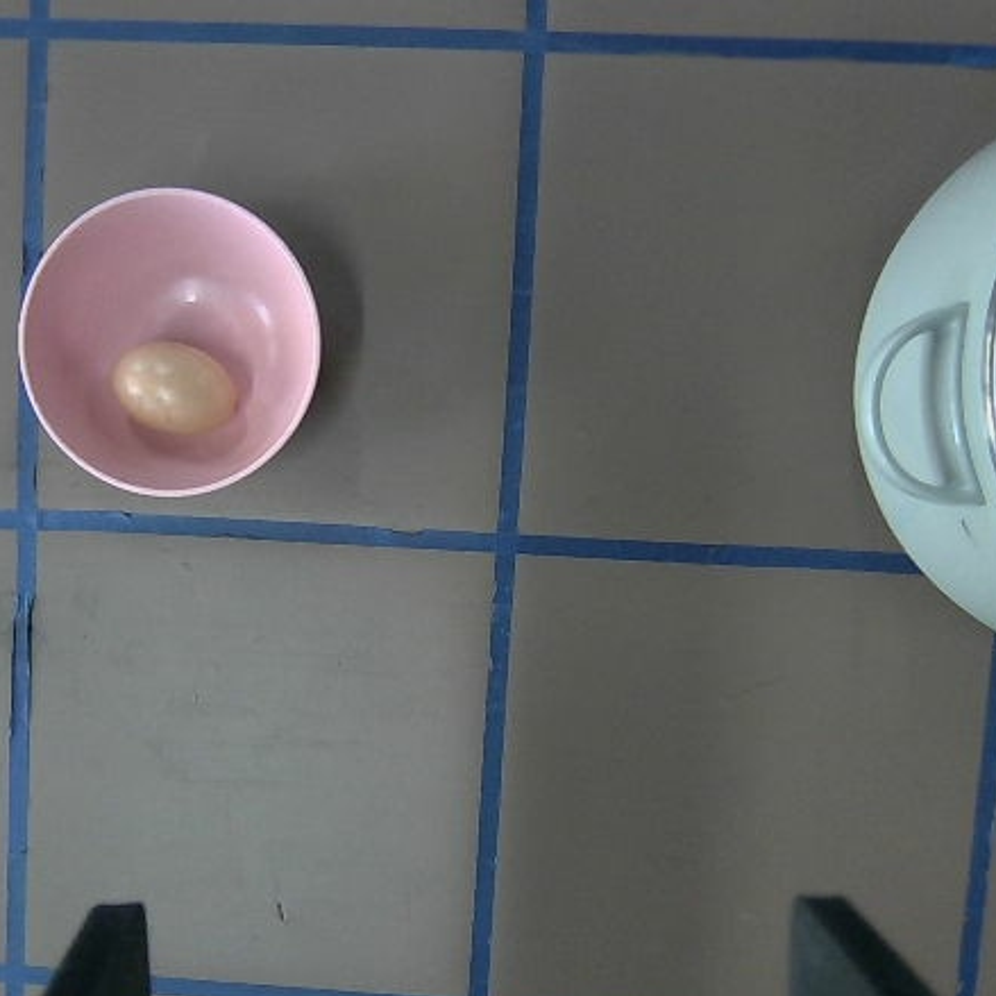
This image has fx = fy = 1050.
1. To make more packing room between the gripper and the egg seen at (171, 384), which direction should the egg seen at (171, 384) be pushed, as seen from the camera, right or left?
left
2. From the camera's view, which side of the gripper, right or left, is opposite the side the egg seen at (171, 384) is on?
right
